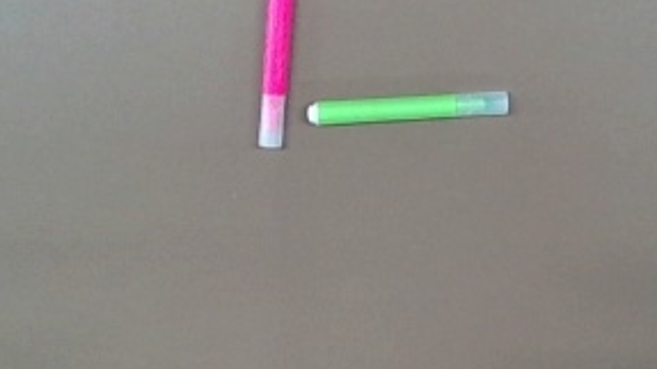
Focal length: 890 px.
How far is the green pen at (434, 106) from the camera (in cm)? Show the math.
True size ≈ 13.3 cm
Edge pixels: (307, 114), (506, 102)
Apparent size = sqrt((506 - 307)^2 + (114 - 102)^2) = 199 px
Depth = focal length * true size / apparent size = 890 * 13.3 / 199 = 59.5 cm
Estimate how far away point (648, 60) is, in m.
0.586
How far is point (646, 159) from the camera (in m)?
0.597
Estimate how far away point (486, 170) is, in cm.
60.2
